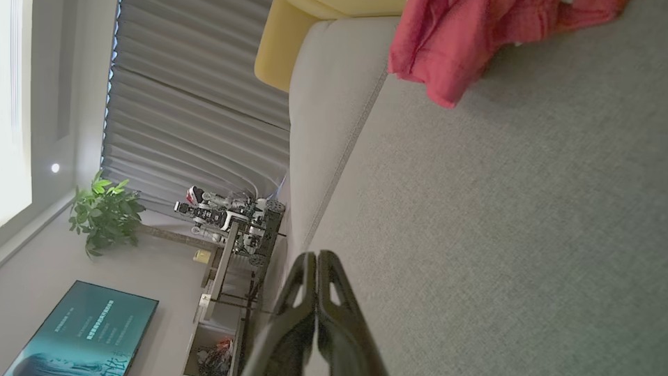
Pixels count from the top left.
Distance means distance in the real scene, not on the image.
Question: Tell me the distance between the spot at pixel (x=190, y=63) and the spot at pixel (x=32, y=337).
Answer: 292.4 cm

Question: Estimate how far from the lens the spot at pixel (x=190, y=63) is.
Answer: 373.1 cm

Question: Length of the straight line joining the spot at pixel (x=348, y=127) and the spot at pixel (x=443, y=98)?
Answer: 52.2 cm

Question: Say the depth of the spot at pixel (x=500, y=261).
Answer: 18.6 cm

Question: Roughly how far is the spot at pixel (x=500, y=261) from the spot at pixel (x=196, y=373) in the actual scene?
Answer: 300.4 cm

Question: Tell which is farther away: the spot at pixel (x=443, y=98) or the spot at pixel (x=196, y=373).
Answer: the spot at pixel (x=196, y=373)

